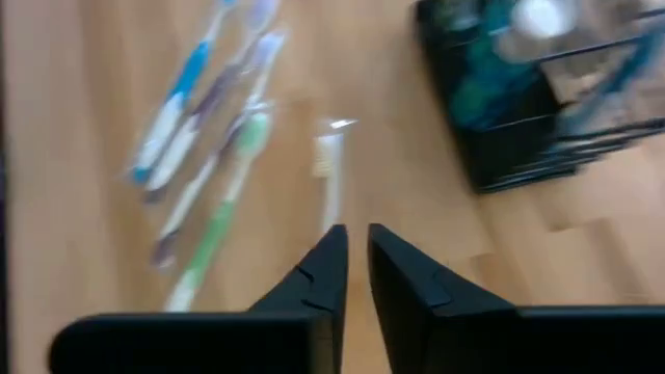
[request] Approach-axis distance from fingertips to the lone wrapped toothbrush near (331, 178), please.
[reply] 130 mm
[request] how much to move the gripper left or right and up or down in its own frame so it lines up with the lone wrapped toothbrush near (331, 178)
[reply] left by 10 mm, down by 25 mm
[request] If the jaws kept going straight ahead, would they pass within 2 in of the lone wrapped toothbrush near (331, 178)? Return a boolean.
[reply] true
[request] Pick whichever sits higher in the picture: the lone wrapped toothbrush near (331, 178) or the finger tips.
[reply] the lone wrapped toothbrush near (331, 178)
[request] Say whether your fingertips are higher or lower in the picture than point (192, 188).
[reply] lower
